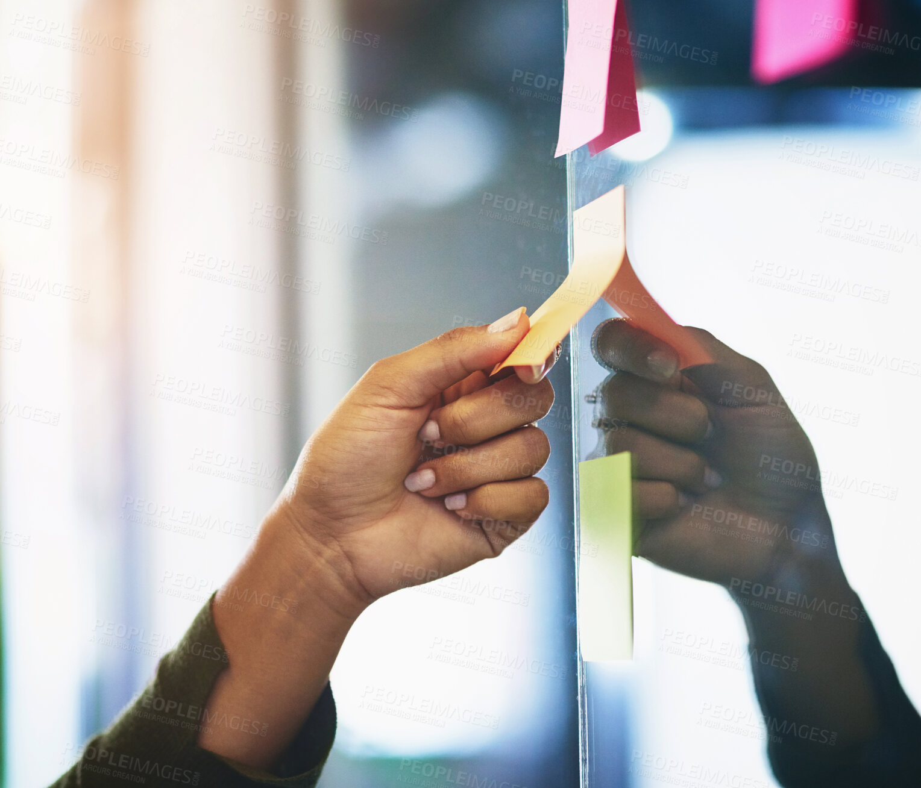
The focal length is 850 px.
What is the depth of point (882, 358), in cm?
26.9
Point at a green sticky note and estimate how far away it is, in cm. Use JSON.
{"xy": [606, 559], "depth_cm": 32.2}
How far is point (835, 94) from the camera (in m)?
0.279
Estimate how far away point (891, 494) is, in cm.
26.8
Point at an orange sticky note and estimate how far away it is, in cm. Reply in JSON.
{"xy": [598, 284], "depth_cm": 28.8}
